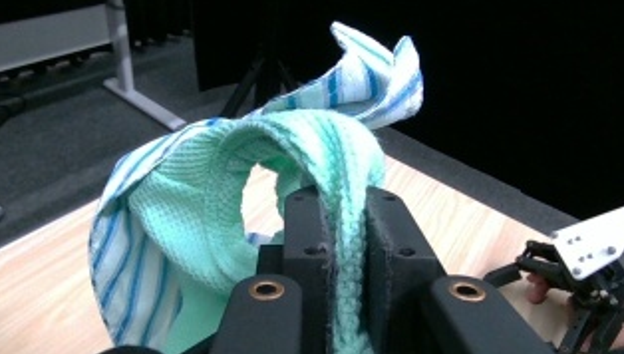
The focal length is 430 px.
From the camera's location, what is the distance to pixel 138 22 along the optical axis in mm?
2160

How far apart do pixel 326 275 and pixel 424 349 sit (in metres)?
0.021

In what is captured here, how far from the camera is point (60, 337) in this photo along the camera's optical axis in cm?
37.2

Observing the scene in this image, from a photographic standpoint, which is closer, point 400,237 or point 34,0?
point 400,237

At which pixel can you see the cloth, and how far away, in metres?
(209, 203), 0.151 metres

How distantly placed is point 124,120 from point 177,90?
12.89 inches

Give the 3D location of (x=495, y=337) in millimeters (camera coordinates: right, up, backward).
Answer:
(26, -23, -60)

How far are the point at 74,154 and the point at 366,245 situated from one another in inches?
66.90

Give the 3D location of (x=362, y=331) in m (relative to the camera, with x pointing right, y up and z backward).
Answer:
(0.010, -0.031, -0.086)

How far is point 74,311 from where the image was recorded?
39.3 cm

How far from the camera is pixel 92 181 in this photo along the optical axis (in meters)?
1.446

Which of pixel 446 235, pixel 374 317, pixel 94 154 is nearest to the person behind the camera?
pixel 374 317

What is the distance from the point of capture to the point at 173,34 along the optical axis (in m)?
2.367

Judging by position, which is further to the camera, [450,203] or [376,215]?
[450,203]

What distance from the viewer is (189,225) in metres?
0.149

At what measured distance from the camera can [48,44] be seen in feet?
4.791

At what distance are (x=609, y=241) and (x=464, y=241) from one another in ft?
0.619

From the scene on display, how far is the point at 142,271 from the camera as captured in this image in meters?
0.157
